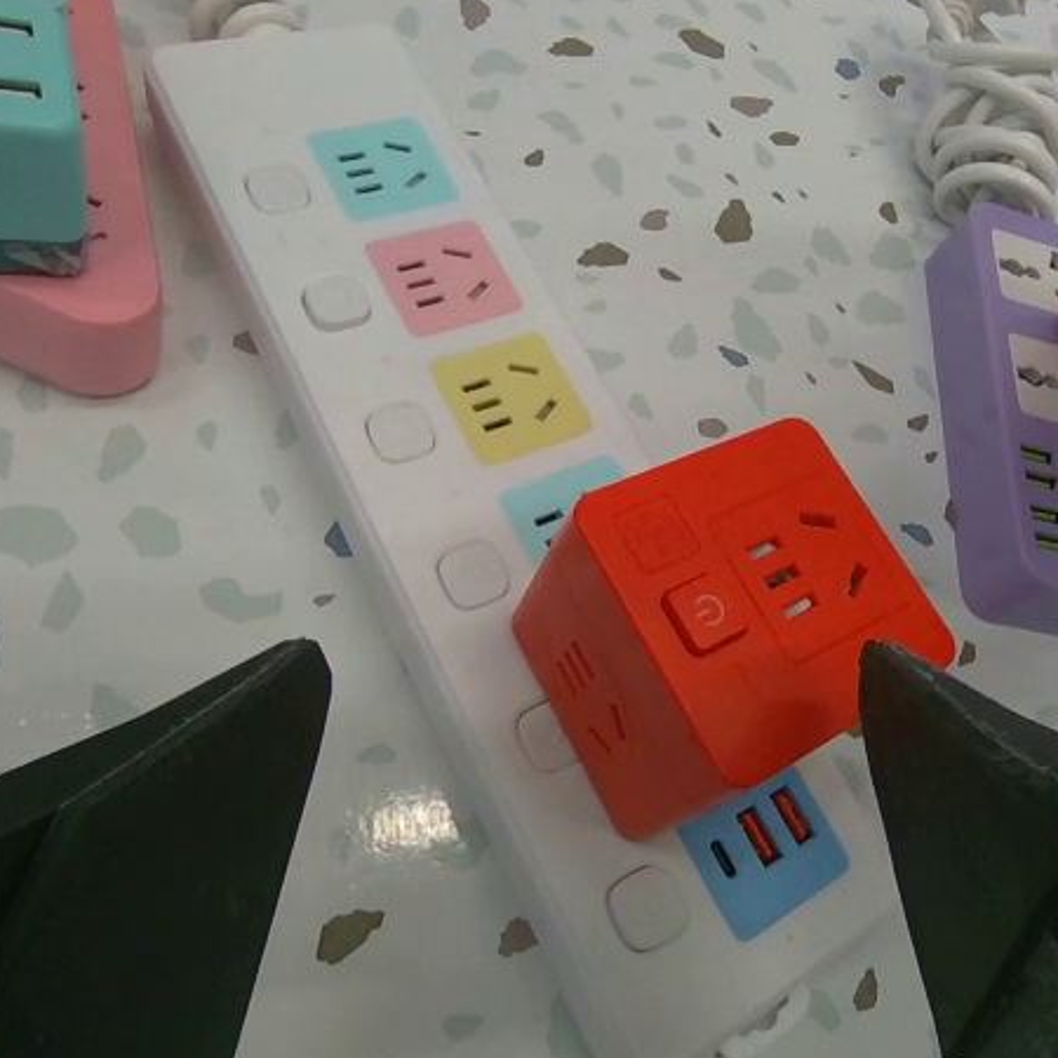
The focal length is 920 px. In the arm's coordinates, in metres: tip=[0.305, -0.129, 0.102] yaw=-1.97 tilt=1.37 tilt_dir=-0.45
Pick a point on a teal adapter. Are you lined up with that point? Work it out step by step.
Teal adapter: at (1, 74)
Going straight down, the gripper lands at: (525, 758)
Gap right in the image ≈ -0.124 m
Gap up in the image ≈ 0.116 m
Image right, in the arm's axes = (cos(yaw), sin(yaw)) = (cos(-1.97), sin(-1.97)) = (-0.389, -0.921)
Image up, in the arm's axes = (-sin(yaw), cos(yaw)) = (0.921, -0.389)
Move = gap right × image right + gap up × image up = -0.124 × (-0.389, -0.921) + 0.116 × (0.921, -0.389) = (0.155, 0.069) m
New position = tip + move = (0.305, -0.129) + (0.155, 0.069) = (0.460, -0.060) m
Length of the move = √(0.155² + 0.069²) = 0.170 m
Lined up (within 0.02 m)? 0.170 ≥ 0.02, so no
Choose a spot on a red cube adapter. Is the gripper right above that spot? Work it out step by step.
Red cube adapter: at (706, 598)
Going straight down, the gripper lands at: (525, 758)
Gap right in the image ≈ 0.021 m
Gap up in the image ≈ 0.014 m
Image right, in the arm's axes = (cos(yaw), sin(yaw)) = (cos(-1.97), sin(-1.97)) = (-0.389, -0.921)
Image up, in the arm's axes = (-sin(yaw), cos(yaw)) = (0.921, -0.389)
Move = gap right × image right + gap up × image up = 0.021 × (-0.389, -0.921) + 0.014 × (0.921, -0.389) = (0.005, -0.025) m
New position = tip + move = (0.305, -0.129) + (0.005, -0.025) = (0.310, -0.154) m
Length of the move = √(0.005² + (-0.025)²) = 0.025 m
Lined up (within 0.02 m)? 0.025 ≥ 0.02, so no
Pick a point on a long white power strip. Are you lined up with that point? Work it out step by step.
Long white power strip: at (445, 396)
Going straight down, the gripper lands at: (525, 758)
Gap right in the image ≈ -0.026 m
Gap up in the image ≈ 0.090 m
Image right, in the arm's axes = (cos(yaw), sin(yaw)) = (cos(-1.97), sin(-1.97)) = (-0.389, -0.921)
Image up, in the arm's axes = (-sin(yaw), cos(yaw)) = (0.921, -0.389)
Move = gap right × image right + gap up × image up = -0.026 × (-0.389, -0.921) + 0.090 × (0.921, -0.389) = (0.093, -0.011) m
New position = tip + move = (0.305, -0.129) + (0.093, -0.011) = (0.398, -0.140) m
Length of the move = √(0.093² + (-0.011)²) = 0.094 m
Lined up (within 0.02 m)? 0.094 ≥ 0.02, so no
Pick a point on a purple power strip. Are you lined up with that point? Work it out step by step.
Purple power strip: at (1056, 560)
Going straight down, the gripper lands at: (525, 758)
Gap right in the image ≈ 0.158 m
Gap up in the image ≈ 0.070 m
Image right, in the arm's axes = (cos(yaw), sin(yaw)) = (cos(-1.97), sin(-1.97)) = (-0.389, -0.921)
Image up, in the arm's axes = (-sin(yaw), cos(yaw)) = (0.921, -0.389)
Move = gap right × image right + gap up × image up = 0.158 × (-0.389, -0.921) + 0.070 × (0.921, -0.389) = (0.003, -0.173) m
New position = tip + move = (0.305, -0.129) + (0.003, -0.173) = (0.308, -0.302) m
Length of the move = √(0.003² + (-0.173)²) = 0.173 m
Lined up (within 0.02 m)? 0.173 ≥ 0.02, so no
